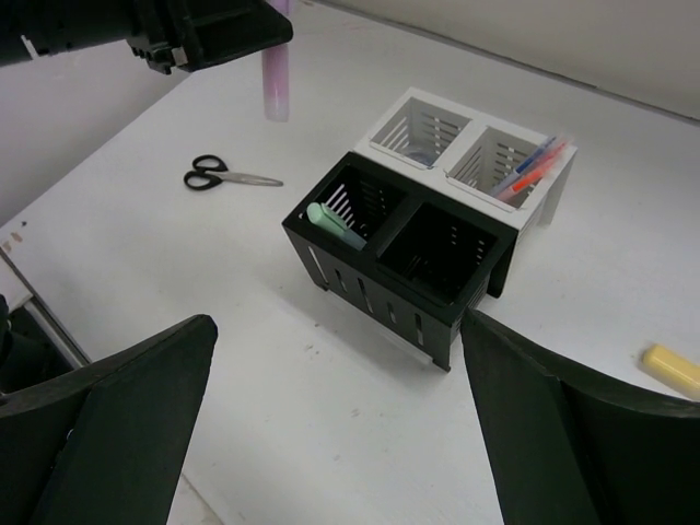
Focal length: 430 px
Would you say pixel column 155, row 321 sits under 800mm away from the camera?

Yes

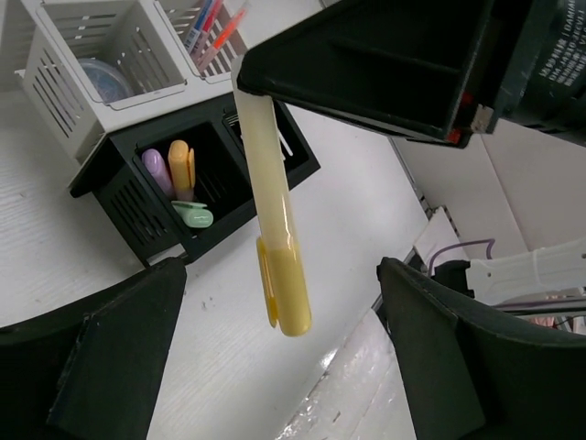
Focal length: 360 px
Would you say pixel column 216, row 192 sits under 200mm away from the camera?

No

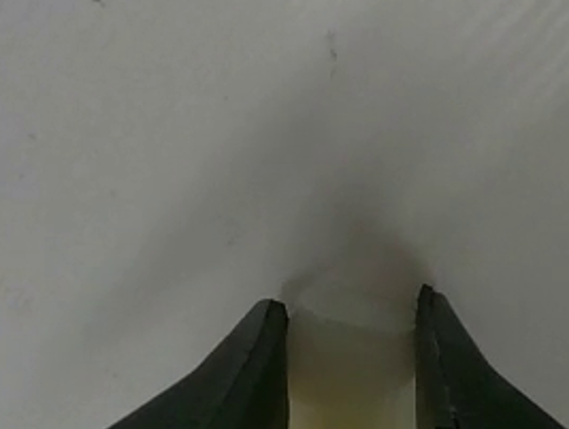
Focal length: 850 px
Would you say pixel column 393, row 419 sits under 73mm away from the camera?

No

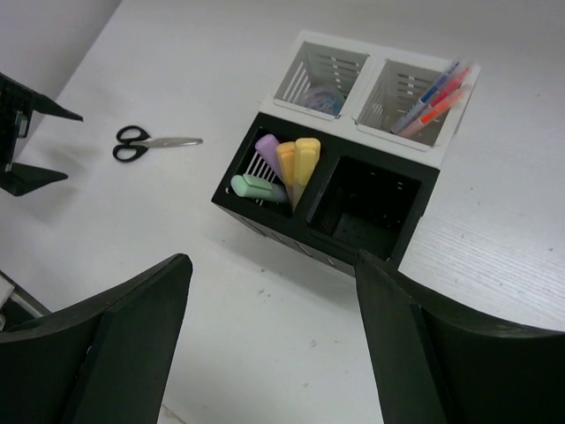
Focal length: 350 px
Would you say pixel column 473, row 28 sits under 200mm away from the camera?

No

